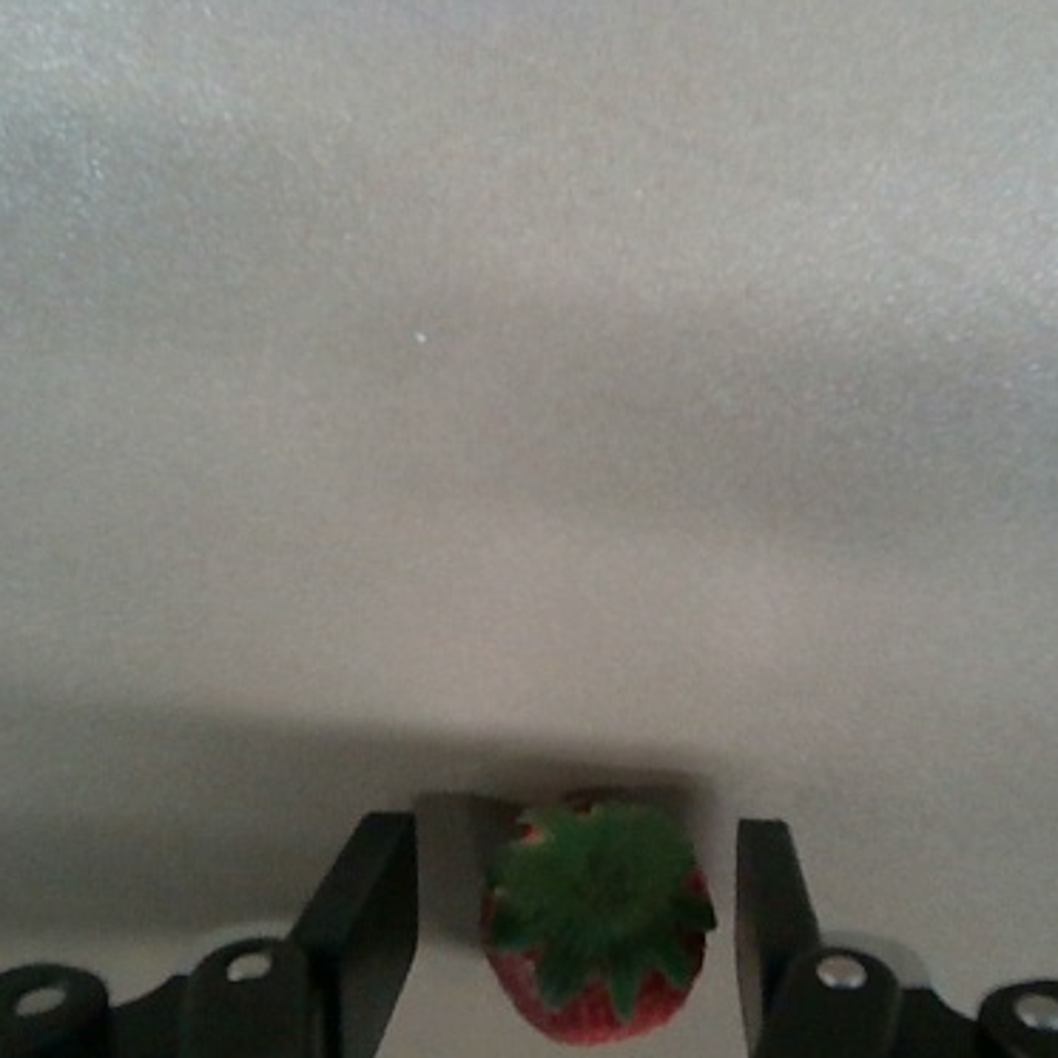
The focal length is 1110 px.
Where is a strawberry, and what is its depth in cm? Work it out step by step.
Position in the image: (598, 914)
Edges: (600, 800), (600, 1042)
Size in the image = 1042 - 800 = 242 px
Real size ≈ 3.0 cm
Depth = focal length · real size / size in the image = 1110 · 3.0 / 242 = 13.8 cm
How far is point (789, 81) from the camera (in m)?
0.143
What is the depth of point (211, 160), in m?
0.138
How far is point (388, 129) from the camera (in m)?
0.139
